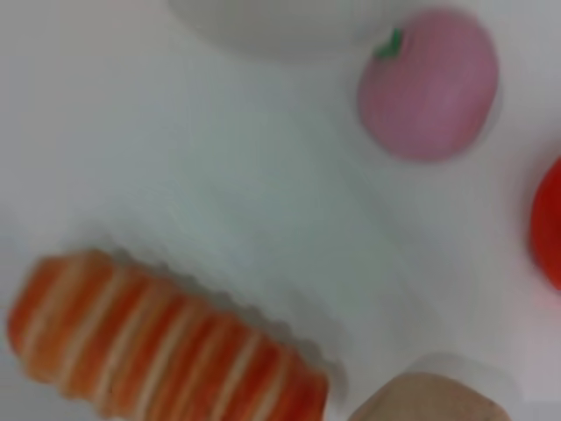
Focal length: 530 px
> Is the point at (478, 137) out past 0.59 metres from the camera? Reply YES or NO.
NO
